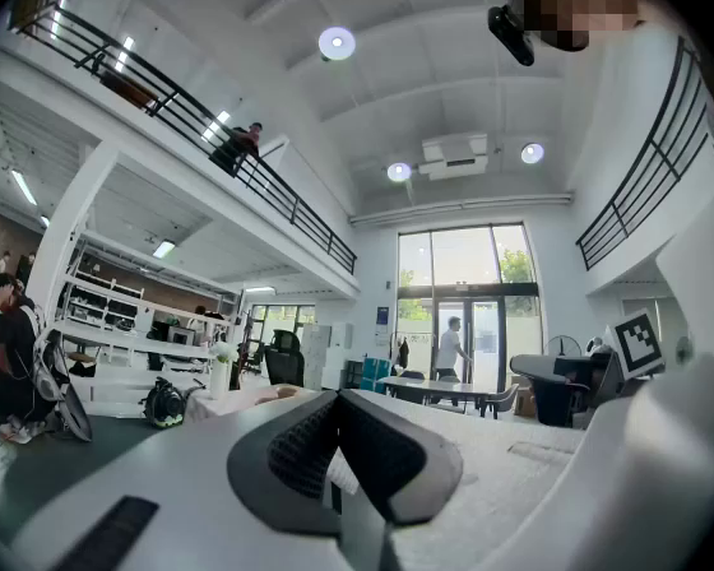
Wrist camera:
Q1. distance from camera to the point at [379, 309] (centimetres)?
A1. ~489.8 centimetres

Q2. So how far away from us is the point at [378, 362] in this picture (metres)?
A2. ~3.657 metres

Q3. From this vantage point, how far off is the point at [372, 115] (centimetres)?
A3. ~355.9 centimetres

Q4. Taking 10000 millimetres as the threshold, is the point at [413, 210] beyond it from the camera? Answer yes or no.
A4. No

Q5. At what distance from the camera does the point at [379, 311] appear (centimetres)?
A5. ~487.6 centimetres

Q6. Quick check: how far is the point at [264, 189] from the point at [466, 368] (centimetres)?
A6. ~541.1 centimetres

